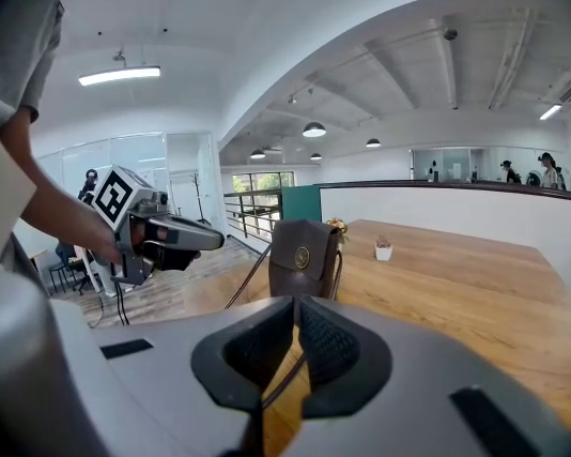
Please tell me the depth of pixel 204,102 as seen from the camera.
Approximately 2.729 metres.
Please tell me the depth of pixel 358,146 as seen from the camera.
Approximately 5.289 metres.
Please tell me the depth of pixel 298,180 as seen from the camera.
Approximately 6.196 metres.
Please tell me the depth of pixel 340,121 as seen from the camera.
Approximately 4.742 metres.
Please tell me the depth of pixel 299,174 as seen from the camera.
Approximately 6.152 metres.
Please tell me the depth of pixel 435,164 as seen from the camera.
Approximately 4.024 metres.
